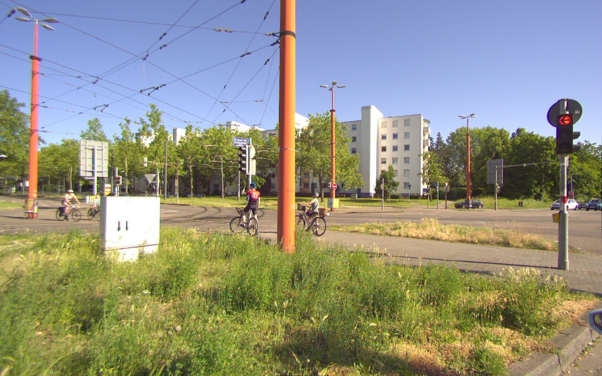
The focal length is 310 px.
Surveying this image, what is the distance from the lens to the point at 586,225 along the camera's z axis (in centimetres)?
1479

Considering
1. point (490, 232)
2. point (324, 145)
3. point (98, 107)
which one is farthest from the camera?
point (324, 145)

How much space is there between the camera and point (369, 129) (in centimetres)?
7053

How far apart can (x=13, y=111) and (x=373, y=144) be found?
71.7 meters

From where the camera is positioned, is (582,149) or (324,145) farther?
(582,149)

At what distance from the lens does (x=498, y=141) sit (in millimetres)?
74036

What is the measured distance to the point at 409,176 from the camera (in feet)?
231

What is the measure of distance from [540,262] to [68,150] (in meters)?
75.0

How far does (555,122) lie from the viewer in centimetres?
648

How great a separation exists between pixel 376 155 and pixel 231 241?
6934 centimetres

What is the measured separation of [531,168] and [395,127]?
1099 inches

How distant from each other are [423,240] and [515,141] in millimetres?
66813

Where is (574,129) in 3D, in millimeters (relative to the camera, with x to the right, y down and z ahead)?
(5763, -1243, 6567)

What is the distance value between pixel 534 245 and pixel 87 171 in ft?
112

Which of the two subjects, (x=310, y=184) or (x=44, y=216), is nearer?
(x=44, y=216)

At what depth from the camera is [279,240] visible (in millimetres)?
7567

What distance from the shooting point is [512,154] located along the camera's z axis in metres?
57.7

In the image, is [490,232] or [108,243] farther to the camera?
[490,232]

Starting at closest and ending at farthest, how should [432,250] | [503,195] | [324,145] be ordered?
[432,250]
[324,145]
[503,195]

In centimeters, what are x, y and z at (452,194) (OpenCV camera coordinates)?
(3088, 86, 6374)

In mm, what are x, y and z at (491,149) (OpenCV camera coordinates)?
(45201, -9424, 74280)

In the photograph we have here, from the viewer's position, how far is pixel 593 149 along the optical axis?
2711 inches

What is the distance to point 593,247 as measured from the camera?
361 inches
